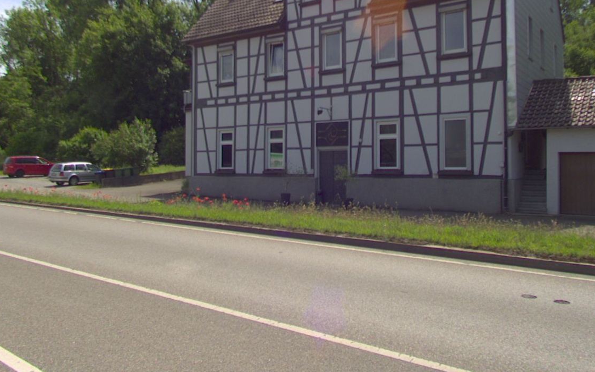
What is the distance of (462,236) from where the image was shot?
8.56m

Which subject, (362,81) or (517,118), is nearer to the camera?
(517,118)

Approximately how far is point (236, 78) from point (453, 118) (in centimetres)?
1126

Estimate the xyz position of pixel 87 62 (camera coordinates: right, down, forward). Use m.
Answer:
(-20.85, -11.83, 51.59)

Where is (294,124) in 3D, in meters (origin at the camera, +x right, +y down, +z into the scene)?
(-0.16, -2.76, 24.30)

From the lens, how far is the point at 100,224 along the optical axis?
12.2m

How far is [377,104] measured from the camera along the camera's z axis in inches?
859

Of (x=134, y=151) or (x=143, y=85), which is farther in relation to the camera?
(x=143, y=85)

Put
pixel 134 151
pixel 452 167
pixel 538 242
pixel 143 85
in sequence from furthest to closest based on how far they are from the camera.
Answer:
1. pixel 143 85
2. pixel 134 151
3. pixel 452 167
4. pixel 538 242

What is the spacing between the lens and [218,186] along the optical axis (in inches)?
1056

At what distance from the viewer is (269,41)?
24.8m

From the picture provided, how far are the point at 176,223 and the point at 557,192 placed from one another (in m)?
13.3

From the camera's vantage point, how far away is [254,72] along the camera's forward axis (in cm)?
2563

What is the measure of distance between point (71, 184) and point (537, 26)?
2816 centimetres

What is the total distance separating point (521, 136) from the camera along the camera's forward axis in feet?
66.1

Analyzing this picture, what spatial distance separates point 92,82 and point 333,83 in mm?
37416

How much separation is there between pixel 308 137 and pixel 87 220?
1245 cm

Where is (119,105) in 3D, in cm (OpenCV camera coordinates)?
(-1750, -770, 5147)

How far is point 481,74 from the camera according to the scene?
63.7 ft

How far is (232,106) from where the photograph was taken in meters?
26.4

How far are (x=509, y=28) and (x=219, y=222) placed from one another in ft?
44.1

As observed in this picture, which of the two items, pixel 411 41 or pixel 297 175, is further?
pixel 297 175

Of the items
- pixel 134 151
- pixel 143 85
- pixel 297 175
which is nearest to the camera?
pixel 297 175
